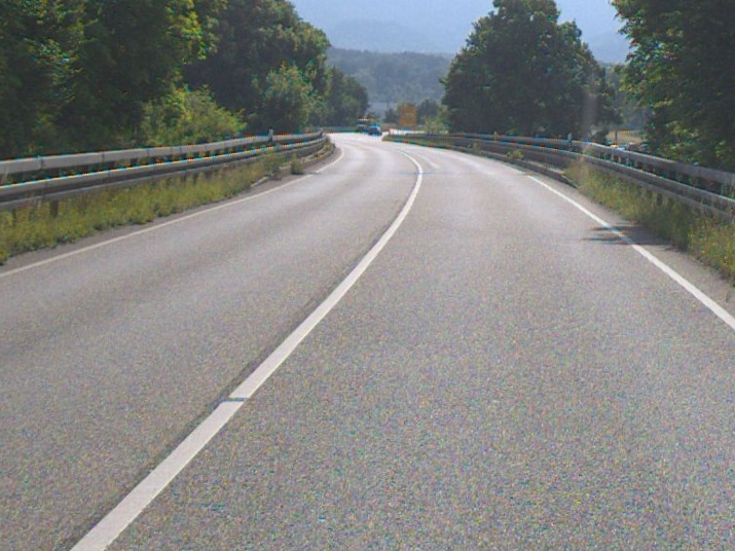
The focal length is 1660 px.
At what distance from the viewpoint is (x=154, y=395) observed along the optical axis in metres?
9.78

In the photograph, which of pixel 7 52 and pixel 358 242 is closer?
pixel 358 242

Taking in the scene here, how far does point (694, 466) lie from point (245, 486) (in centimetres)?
206

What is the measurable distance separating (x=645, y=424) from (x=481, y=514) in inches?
87.4

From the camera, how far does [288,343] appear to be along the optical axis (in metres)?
12.0

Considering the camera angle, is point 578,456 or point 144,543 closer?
point 144,543

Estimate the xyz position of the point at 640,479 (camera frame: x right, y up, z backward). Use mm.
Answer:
(1214, -864, -7380)

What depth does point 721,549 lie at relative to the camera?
20.3 ft

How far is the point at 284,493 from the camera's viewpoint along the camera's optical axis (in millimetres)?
7133

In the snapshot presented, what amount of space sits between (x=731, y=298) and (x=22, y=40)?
1574 cm

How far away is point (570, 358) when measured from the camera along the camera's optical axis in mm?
11314

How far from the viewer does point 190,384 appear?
1018 cm

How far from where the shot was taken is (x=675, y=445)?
8.22 m

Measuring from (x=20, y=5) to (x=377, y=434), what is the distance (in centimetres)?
2056

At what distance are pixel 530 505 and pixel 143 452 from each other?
2000 millimetres

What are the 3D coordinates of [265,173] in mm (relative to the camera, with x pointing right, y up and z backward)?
(-2886, 2807, -48157)

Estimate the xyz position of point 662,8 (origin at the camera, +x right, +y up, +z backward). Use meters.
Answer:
(5.10, 4.40, -28.31)

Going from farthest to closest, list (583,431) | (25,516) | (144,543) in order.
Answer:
(583,431) > (25,516) > (144,543)

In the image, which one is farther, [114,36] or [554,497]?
[114,36]

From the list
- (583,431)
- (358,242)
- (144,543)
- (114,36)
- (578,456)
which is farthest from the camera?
(114,36)

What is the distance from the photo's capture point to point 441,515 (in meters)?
6.76

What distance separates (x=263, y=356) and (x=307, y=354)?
12.0 inches

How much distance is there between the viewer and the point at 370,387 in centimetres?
1007
